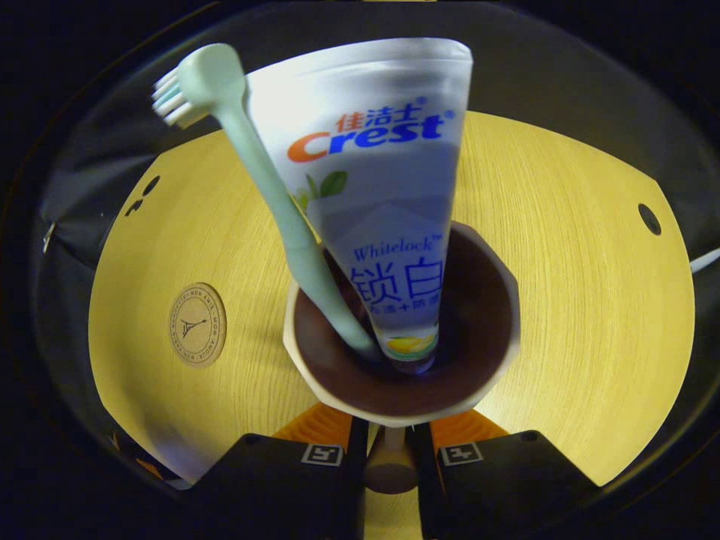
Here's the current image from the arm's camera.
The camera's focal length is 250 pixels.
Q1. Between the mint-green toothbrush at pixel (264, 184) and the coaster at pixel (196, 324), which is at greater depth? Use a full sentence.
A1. Of the mint-green toothbrush at pixel (264, 184) and the coaster at pixel (196, 324), the more distant from the viewpoint is the coaster.

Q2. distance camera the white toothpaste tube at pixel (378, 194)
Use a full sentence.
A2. Seen from the camera, the white toothpaste tube at pixel (378, 194) lies at a depth of 2.0in.

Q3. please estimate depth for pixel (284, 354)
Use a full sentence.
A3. From where the picture was taken, pixel (284, 354) is about 7.0in away.

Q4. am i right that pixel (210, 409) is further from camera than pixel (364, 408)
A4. yep

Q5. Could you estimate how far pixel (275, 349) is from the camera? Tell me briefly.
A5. Pixel (275, 349) lies at roughly 7.1in from the camera.

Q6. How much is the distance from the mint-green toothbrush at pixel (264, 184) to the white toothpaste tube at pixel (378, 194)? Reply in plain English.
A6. Straight-line distance, the mint-green toothbrush at pixel (264, 184) to the white toothpaste tube at pixel (378, 194): 1.1in.

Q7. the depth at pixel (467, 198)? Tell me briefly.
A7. Measured from the camera, pixel (467, 198) is 7.8in away.

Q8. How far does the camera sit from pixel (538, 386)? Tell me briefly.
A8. In this image, the depth of pixel (538, 386) is roughly 5.1in.

